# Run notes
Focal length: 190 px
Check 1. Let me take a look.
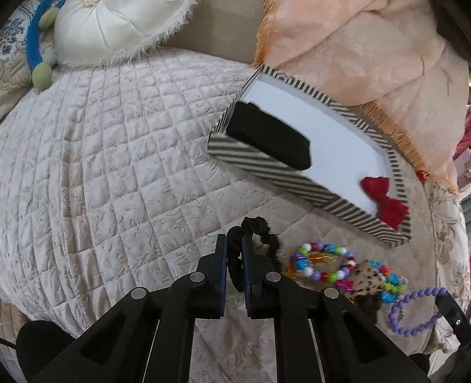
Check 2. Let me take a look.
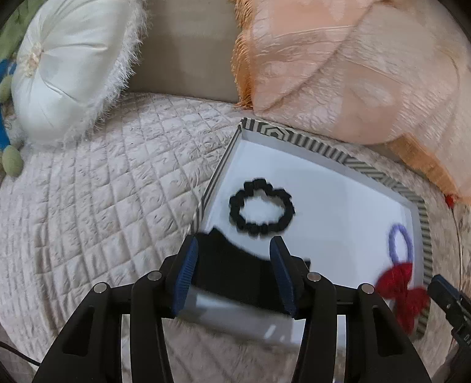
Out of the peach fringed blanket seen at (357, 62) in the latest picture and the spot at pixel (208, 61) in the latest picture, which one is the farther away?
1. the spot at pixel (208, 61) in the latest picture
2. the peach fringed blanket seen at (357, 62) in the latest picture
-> 1
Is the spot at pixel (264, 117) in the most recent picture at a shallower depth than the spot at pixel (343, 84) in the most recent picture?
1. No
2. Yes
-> 1
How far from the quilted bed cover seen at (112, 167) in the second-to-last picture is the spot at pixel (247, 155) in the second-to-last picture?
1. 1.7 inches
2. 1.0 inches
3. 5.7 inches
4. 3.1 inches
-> 3
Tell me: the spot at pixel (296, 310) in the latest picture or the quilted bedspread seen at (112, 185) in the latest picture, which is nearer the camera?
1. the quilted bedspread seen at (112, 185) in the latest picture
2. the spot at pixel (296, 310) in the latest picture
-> 2
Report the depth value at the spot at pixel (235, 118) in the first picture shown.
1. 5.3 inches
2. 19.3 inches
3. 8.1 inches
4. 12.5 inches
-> 3
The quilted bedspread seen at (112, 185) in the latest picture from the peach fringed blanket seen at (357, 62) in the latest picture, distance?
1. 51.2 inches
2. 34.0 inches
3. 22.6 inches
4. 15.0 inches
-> 4
